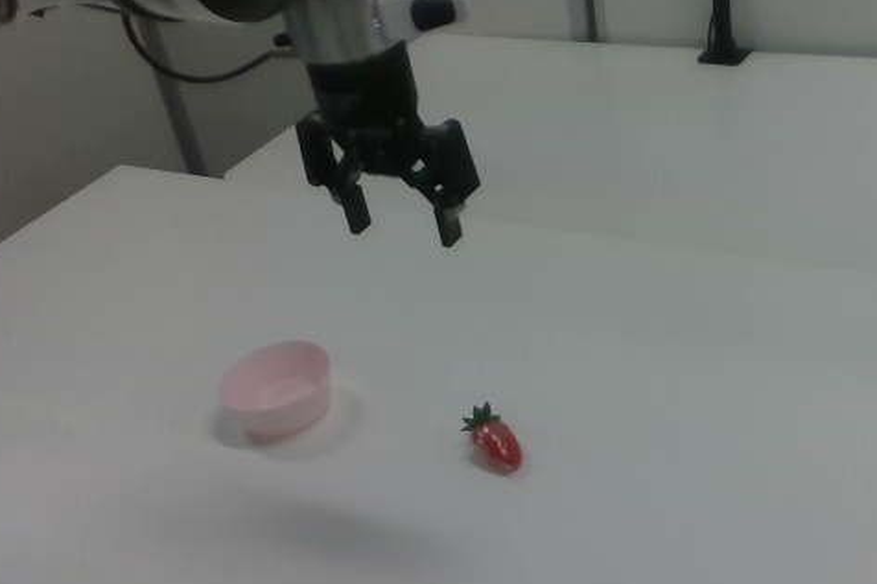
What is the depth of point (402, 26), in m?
0.79
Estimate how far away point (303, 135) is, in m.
0.88
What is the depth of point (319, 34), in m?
0.77
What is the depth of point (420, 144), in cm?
85.6
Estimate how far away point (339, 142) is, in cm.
87.2
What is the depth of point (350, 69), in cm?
80.3
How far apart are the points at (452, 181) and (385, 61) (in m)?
0.10
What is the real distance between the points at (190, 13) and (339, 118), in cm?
14.6
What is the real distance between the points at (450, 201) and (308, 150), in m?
0.13
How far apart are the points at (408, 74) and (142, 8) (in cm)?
19.0
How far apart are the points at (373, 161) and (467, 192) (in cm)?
8.0
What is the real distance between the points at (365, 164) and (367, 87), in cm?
8.5
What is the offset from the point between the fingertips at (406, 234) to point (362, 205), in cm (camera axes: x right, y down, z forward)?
-3.8, -2.5, 1.2
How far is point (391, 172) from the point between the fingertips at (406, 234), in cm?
6.8
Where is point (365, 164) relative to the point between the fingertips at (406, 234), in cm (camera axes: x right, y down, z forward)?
-2.6, -5.3, -4.1
